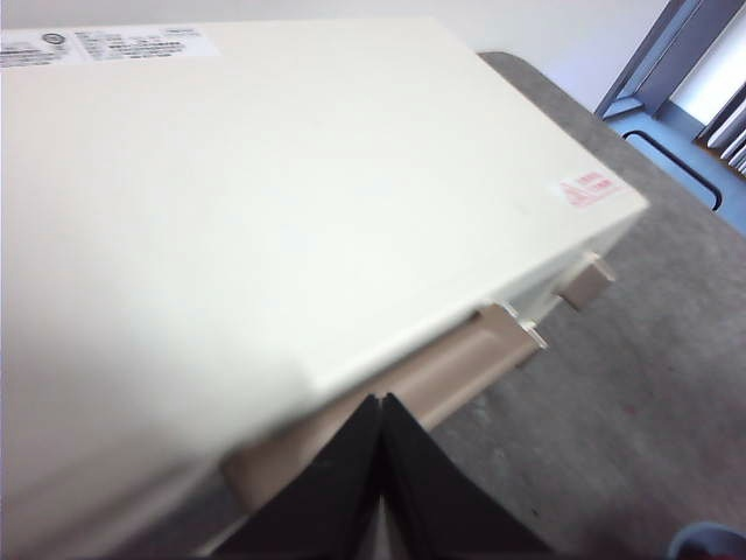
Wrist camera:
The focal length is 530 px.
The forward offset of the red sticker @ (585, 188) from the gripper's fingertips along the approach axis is 18.9 cm.
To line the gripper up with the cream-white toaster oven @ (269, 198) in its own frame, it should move 4.5 cm to the left and 2.8 cm up.
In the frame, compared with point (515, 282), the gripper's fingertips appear lower.
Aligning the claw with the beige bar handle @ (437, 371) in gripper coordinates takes 2.0 cm to the right and 3.2 cm down.
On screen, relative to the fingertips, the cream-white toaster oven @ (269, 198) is higher.
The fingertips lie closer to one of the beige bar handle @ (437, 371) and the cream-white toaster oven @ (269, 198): the beige bar handle.
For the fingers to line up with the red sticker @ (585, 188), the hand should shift 11.2 cm to the right.
